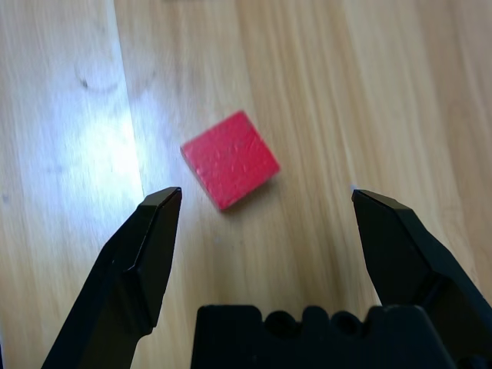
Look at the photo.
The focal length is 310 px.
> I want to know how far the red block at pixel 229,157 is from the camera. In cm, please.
Roughly 16.0 cm
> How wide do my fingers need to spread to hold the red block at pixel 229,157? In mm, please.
Roughly 39 mm
